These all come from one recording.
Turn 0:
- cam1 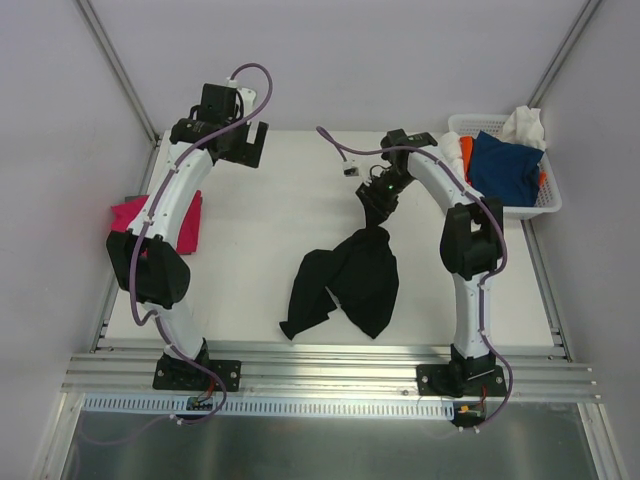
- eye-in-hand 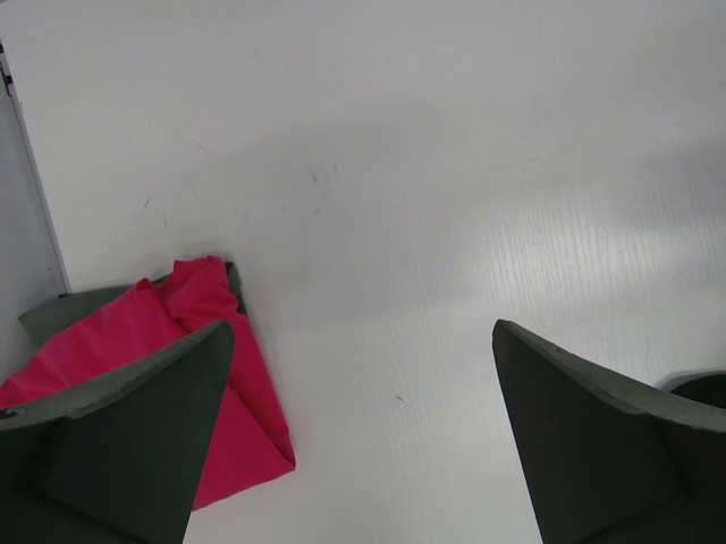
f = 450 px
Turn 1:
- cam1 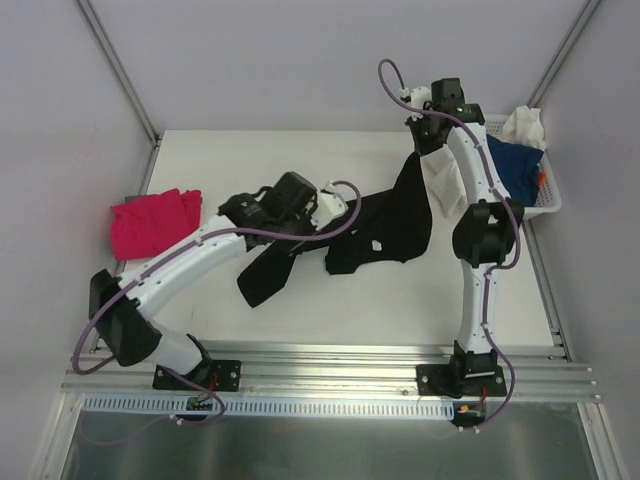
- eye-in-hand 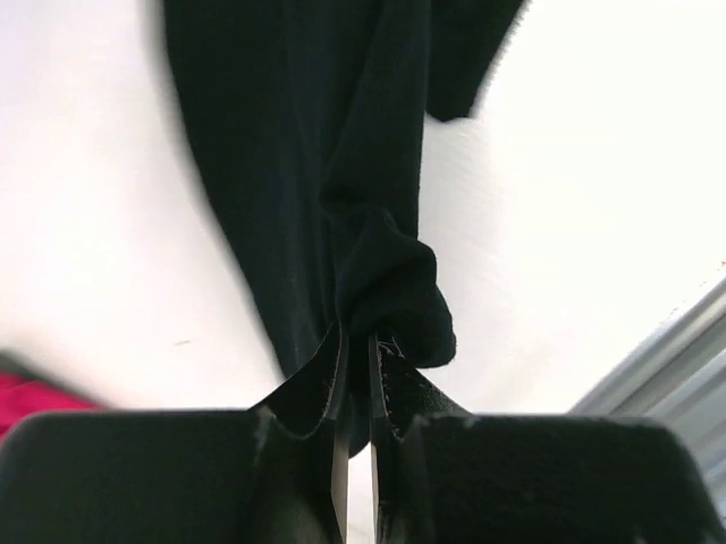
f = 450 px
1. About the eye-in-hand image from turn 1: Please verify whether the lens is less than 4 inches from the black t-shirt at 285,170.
no
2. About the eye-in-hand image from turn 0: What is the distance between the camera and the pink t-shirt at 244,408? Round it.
Looks like 15 inches.
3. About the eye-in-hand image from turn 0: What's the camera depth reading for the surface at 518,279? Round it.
Maybe 14 inches.
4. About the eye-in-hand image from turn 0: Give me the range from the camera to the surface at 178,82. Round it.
15 inches or so.
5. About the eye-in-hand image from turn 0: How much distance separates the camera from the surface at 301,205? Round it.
Somewhere near 15 inches.
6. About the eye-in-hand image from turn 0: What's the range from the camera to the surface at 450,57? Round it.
It's 14 inches away.
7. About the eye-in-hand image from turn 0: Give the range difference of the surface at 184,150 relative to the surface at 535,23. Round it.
Approximately 2 inches.
